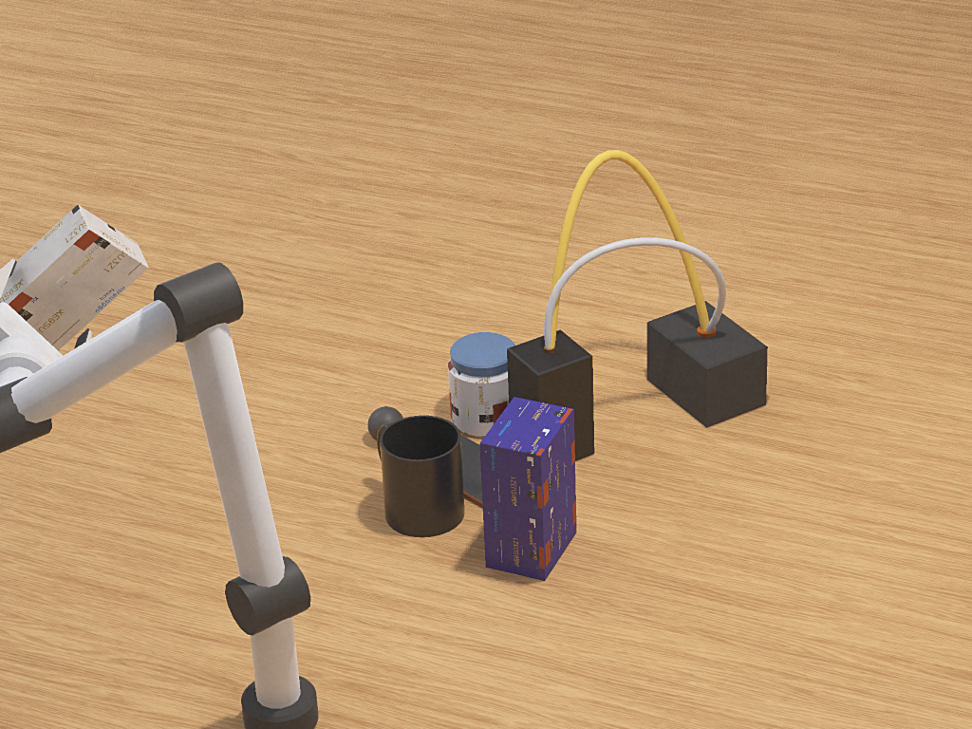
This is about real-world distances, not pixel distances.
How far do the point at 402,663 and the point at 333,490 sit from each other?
31.8 cm

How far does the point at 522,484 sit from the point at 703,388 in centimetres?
35.0

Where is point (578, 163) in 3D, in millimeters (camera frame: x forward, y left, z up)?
(3438, -127, 274)

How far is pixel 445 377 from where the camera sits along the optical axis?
2.999 meters

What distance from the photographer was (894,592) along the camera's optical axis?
2.619 metres

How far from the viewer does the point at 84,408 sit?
297.2 cm

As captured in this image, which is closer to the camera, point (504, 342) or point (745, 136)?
point (504, 342)

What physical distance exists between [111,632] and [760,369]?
0.804 m

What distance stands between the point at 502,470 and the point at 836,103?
1173 millimetres

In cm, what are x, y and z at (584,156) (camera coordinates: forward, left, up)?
(345.6, -13.5, 28.6)

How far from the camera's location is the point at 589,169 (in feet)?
9.056

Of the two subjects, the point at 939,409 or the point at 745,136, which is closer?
the point at 939,409

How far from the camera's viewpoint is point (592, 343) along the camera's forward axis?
3.051 metres

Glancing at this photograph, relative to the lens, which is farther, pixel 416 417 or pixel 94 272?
pixel 416 417

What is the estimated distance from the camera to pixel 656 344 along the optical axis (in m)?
2.928

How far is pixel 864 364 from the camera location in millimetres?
2989

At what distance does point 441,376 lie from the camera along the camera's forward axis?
3.001 meters
